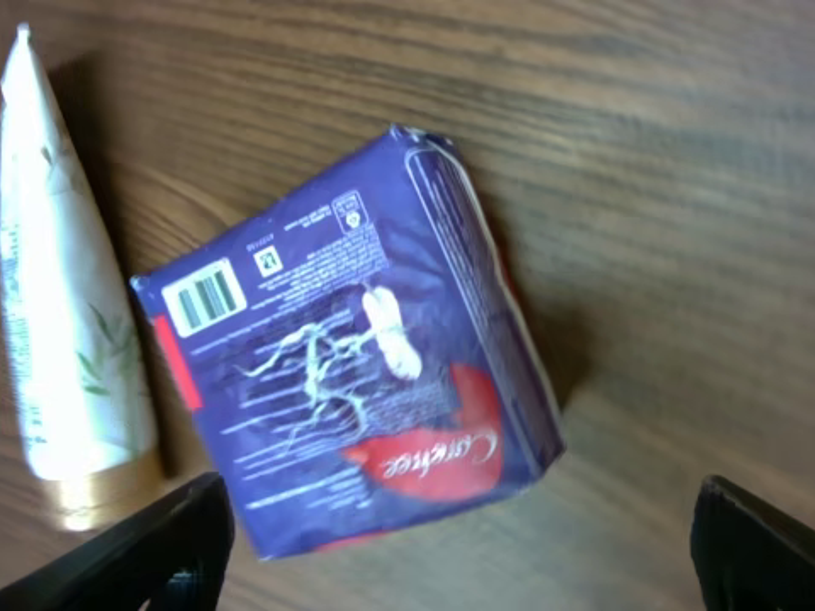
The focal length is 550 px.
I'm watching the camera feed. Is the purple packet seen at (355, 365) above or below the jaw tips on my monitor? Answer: above
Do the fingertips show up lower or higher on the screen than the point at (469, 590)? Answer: higher
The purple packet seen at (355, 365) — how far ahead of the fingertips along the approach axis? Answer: 3.1in
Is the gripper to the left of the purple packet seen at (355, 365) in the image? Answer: no
